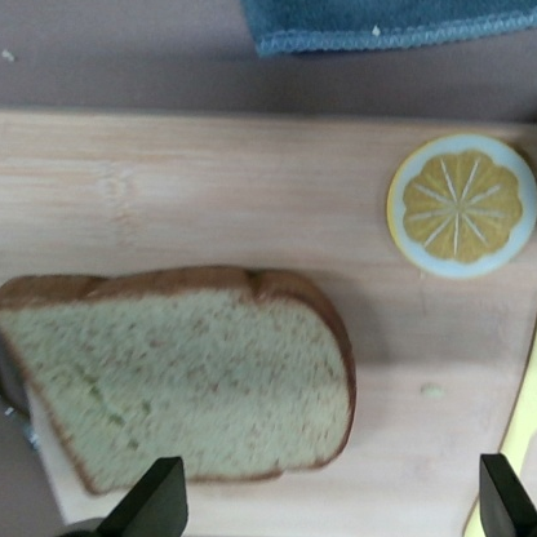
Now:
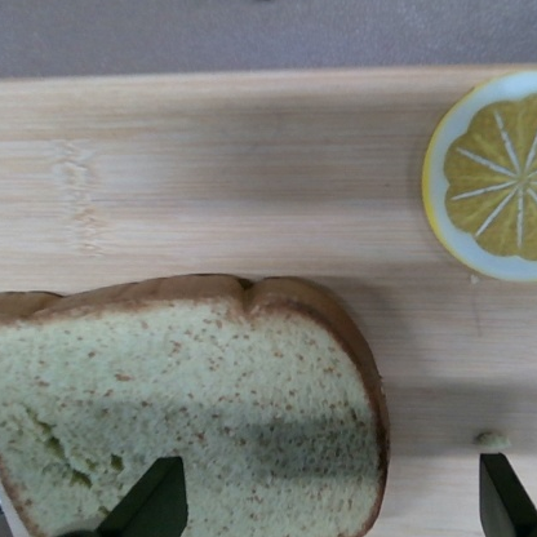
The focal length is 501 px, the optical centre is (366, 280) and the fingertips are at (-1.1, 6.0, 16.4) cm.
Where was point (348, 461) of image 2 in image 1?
[325, 406]
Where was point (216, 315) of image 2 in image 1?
[231, 300]
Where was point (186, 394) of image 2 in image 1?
[205, 356]
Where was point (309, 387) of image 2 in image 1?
[299, 352]
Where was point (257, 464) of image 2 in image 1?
[257, 407]
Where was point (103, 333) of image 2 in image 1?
[142, 311]
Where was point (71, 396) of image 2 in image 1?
[112, 358]
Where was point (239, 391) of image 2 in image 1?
[246, 355]
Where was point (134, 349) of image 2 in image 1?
[166, 323]
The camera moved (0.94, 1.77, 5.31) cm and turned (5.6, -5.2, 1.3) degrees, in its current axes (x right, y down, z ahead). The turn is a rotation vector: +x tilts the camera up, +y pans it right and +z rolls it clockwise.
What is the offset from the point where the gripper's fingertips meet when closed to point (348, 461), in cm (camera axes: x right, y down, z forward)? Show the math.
Match in image 1: (325, 406)
Lens distortion: small
Corrected for the turn = (325, 406) rotated by (-5.6, 5.2, -1.3) degrees = (374, 460)
Disparity in x = 374 - 348 = 26 px
Pixels from centre = 374 - 366 = 8 px
Depth = (focal length * move right - pixels from centre * move ahead) / disparity = (501 * 0.94 - 8 * 5.31) / 26 = (470.94 - 42.48) / 26 = 428.46 / 26 = 16.5 cm
Right of the camera = (x - centre x) * depth / focal length = (348 - 366) * 16.5 / 501 = -0.6 cm
Down from the camera = (y - centre y) * depth / focal length = (461 - 280) * 16.5 / 501 = 6.0 cm
Offset = (right, down, depth) - fingertips = (-0.6, 6.0, 16.5) - (-1.1, 6.0, 16.4) = (0.5, 0.0, 0.1) cm
Between the fingers? yes
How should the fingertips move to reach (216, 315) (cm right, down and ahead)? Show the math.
Match in image 1: (231, 300)
Lens distortion: small
Corrected for the turn = (231, 300) rotated by (-5.6, 5.2, -1.3) degrees = (279, 351)
Disparity in x = 279 - 216 = 63 px
Pixels from centre = 279 - 366 = -87 px
Depth = (focal length * move right - pixels from centre * move ahead) / disparity = (501 * 0.94 - (-87) * 5.31) / 63 = (470.94 - (-461.97)) / 63 = 932.91 / 63 = 14.8 cm
Right of the camera = (x - centre x) * depth / focal length = (216 - 366) * 14.8 / 501 = -4.4 cm
Down from the camera = (y - centre y) * depth / focal length = (315 - 280) * 14.8 / 501 = 1.0 cm
Offset = (right, down, depth) - fingertips = (-4.4, 1.0, 14.8) - (-1.1, 6.0, 16.4) = (-3.3, -5.0, -1.6) cm
Between the fingers? no
